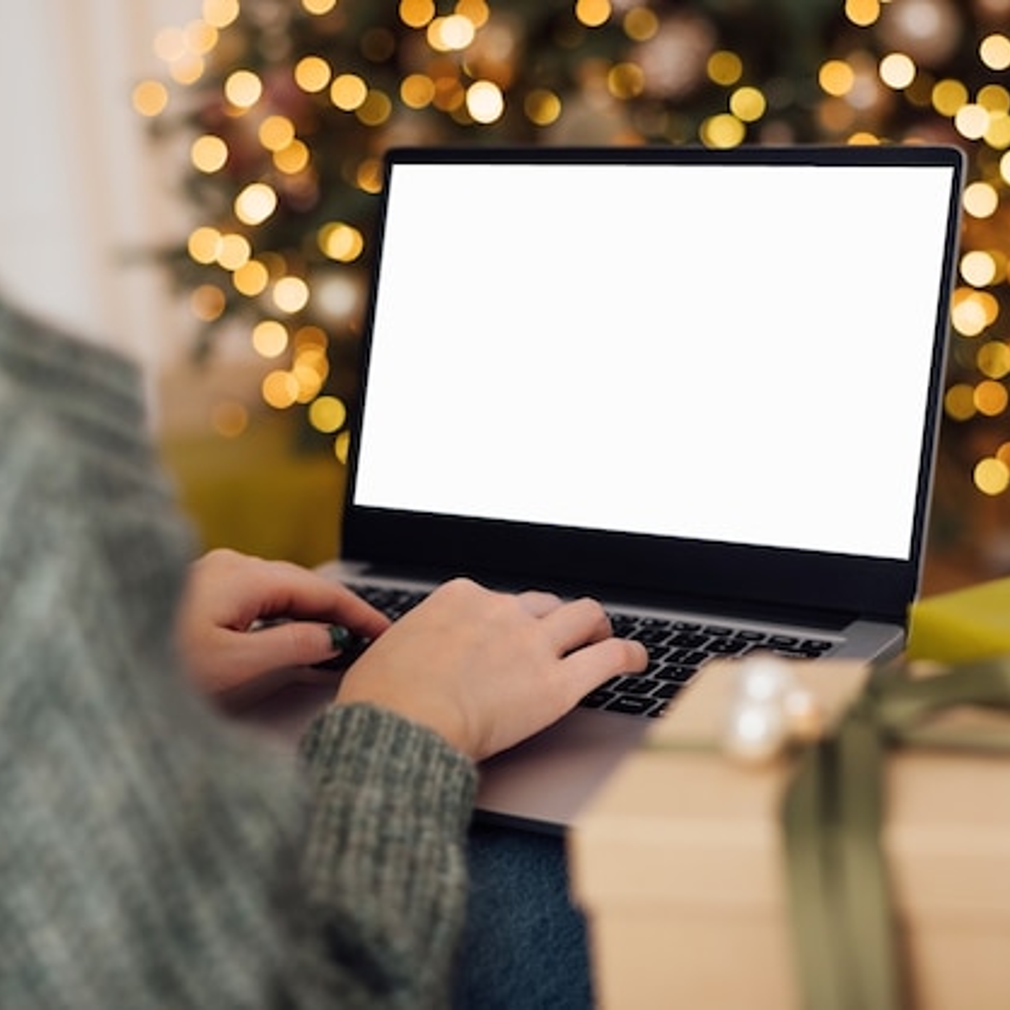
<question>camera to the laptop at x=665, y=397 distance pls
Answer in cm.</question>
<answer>133 centimetres</answer>
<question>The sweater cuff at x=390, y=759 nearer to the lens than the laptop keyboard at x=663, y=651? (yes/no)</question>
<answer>yes</answer>
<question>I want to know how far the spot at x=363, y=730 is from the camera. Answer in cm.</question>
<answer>99 centimetres</answer>
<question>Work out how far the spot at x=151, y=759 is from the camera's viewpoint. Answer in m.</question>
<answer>0.80 metres</answer>
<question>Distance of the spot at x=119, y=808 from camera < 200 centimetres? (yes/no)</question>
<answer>yes</answer>
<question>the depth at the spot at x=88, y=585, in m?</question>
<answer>0.79 metres</answer>
